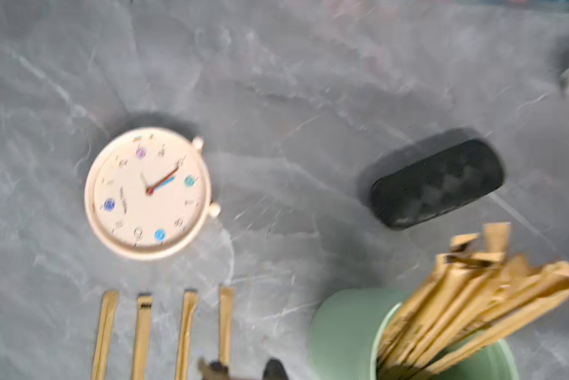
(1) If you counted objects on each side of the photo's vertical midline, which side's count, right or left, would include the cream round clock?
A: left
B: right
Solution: A
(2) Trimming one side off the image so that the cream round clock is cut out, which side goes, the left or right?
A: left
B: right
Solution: A
